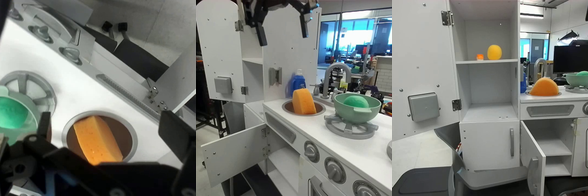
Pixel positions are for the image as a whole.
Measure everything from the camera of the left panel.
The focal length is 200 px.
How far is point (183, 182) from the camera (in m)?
0.07
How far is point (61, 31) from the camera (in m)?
0.45
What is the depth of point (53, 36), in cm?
41.9
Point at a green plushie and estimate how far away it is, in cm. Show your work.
Pixel: (8, 111)
Opposite edges: (2, 127), (14, 100)
Apparent span = √((14 − 2)² + (127 − 100)²) = 30 px
True span ≈ 5.3 cm
Distance from the camera = focal length × true span / apparent span = 200 × 5.3 / 30 = 35.3 cm
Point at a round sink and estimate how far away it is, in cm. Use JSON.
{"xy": [134, 136], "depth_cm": 41.8}
